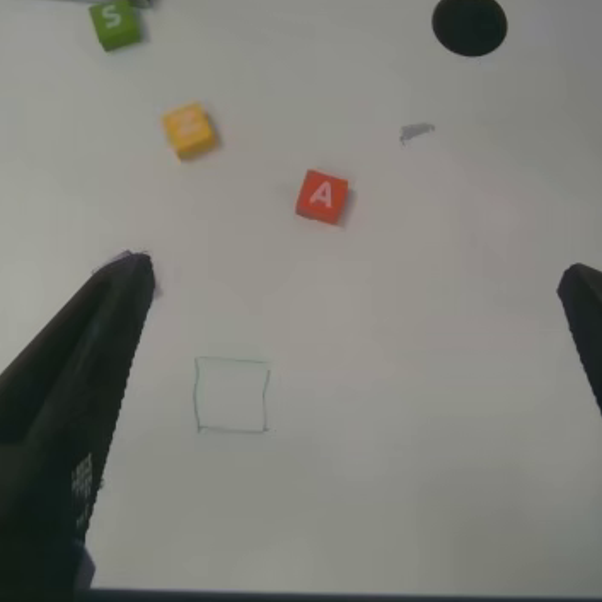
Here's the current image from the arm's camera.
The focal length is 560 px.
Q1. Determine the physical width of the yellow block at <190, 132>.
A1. 0.032 m

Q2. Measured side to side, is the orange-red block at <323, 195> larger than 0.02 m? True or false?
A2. true

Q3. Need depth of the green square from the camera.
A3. 0.408 m

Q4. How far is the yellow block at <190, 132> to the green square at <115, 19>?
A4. 0.107 m

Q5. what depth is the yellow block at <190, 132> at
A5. 0.395 m

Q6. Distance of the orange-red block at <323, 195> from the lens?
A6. 0.388 m

